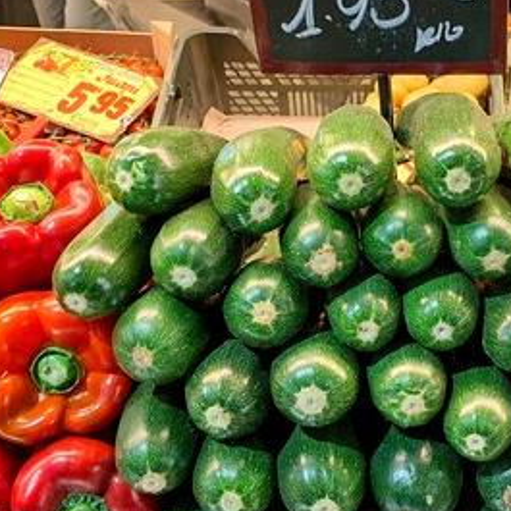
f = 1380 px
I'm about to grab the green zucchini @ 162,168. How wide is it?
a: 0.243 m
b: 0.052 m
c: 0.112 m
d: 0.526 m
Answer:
b
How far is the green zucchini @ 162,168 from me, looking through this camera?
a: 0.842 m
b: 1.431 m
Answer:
a
